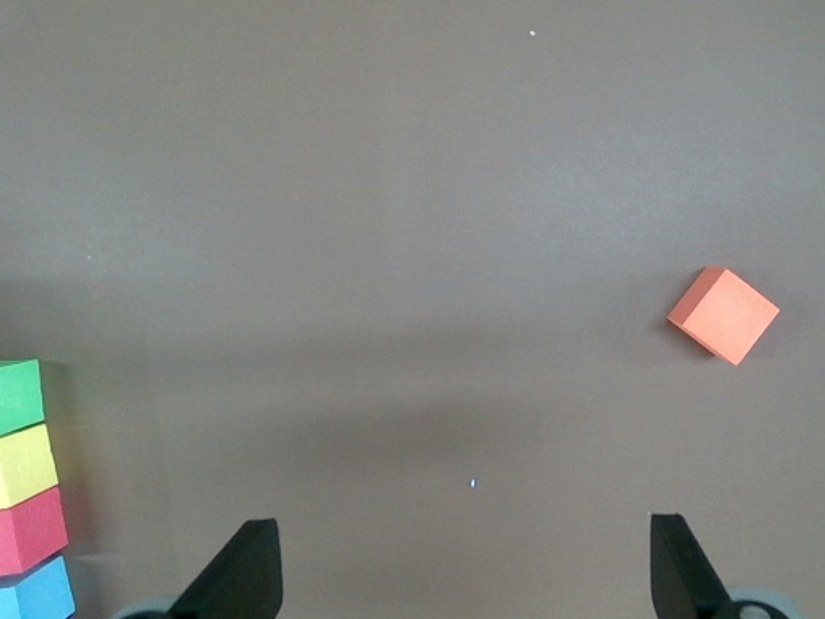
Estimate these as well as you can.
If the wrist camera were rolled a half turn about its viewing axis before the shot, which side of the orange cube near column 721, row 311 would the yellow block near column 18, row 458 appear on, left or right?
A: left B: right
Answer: B
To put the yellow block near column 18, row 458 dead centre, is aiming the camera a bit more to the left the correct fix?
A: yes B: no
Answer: A
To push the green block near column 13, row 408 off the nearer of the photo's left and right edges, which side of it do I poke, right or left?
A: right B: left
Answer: A
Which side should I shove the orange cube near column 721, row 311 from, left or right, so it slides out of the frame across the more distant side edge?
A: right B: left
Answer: A
